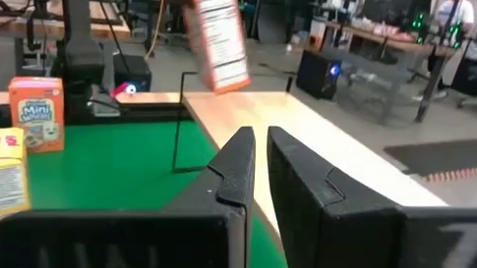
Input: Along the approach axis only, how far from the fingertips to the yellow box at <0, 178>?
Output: I'd say 17.1 centimeters.
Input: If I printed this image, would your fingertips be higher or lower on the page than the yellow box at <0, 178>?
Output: In the image, the fingertips appear higher than the yellow box at <0, 178>.
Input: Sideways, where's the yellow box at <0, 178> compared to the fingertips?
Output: Something like 24.9 centimeters left.
